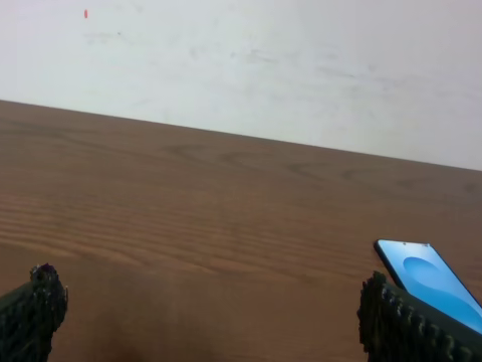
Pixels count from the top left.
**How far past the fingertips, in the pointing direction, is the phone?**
8.2 inches

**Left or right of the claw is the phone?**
right

